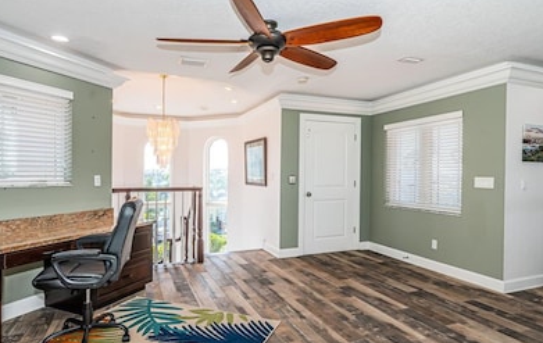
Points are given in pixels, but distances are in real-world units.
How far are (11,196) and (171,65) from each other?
6.71 ft

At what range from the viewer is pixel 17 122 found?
10.8 feet

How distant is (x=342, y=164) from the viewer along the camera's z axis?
5995 mm

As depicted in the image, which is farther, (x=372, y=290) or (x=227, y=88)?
(x=227, y=88)

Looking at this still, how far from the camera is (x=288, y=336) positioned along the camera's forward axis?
9.46 feet

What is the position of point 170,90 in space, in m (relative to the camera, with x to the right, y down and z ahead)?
(-1.70, -1.33, 5.96)

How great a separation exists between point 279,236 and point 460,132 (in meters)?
2.85

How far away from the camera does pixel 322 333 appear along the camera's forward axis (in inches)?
116

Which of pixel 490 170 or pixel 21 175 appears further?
pixel 490 170

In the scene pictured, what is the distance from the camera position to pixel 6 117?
319 cm

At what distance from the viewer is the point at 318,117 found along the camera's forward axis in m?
5.81

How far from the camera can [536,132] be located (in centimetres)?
425

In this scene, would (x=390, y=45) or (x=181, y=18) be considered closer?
(x=181, y=18)

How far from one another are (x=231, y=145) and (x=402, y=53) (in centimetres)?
473

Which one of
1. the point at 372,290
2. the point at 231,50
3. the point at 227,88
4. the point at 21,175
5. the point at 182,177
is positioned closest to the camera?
the point at 231,50

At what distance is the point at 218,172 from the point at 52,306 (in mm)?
4989

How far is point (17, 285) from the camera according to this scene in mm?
3218

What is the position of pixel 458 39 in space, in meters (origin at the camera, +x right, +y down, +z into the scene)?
(1.69, -1.18, 3.36)

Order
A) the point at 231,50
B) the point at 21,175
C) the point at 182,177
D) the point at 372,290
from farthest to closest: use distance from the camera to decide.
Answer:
the point at 182,177
the point at 372,290
the point at 21,175
the point at 231,50

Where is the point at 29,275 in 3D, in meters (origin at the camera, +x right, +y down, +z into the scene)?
(-2.34, 1.01, 3.33)

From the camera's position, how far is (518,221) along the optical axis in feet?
13.6

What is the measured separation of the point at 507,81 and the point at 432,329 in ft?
9.26

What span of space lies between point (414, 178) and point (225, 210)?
417 cm
